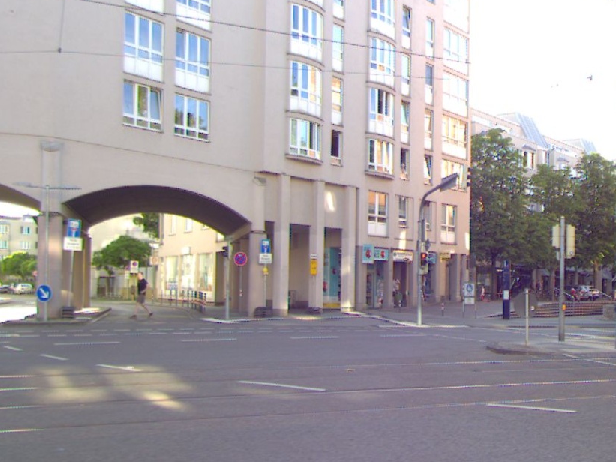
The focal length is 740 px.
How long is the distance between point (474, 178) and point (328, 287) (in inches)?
805

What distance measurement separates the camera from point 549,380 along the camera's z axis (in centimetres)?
1038

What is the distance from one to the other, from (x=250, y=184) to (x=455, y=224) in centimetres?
1667

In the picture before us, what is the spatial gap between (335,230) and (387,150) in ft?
17.6

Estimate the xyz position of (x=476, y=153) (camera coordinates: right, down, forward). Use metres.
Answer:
(13.60, -6.08, 58.70)

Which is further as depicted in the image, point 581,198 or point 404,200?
point 581,198

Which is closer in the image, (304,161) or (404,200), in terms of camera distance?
(304,161)

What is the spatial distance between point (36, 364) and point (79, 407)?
14.1 feet

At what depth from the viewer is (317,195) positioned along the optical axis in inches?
1501

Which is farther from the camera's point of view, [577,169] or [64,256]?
[577,169]

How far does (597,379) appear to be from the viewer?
10.6 meters

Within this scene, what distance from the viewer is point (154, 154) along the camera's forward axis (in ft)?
106

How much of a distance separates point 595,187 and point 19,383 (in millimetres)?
69402

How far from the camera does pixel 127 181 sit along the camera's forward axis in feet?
109

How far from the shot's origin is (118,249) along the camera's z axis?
67738 mm

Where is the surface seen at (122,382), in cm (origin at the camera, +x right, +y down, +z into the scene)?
(-247, 199, 1053)

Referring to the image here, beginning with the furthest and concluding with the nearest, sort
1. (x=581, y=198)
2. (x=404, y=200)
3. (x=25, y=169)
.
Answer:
(x=581, y=198) > (x=404, y=200) > (x=25, y=169)

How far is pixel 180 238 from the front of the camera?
57023 millimetres

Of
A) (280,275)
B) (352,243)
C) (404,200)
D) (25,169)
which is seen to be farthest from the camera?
(404,200)

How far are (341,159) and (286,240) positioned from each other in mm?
6678

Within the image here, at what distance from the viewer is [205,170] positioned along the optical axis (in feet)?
112

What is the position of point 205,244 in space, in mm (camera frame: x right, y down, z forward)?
(-6707, 939, 51944)

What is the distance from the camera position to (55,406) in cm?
856
